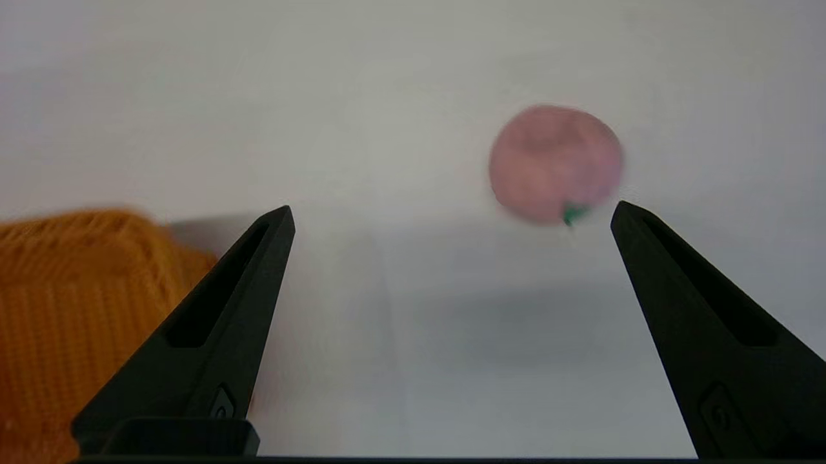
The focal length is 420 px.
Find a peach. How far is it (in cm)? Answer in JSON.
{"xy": [555, 165], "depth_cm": 21.0}
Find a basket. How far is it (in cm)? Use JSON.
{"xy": [77, 290], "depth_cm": 31.2}
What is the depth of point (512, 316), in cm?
26.4
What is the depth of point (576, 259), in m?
0.25
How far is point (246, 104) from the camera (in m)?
0.28
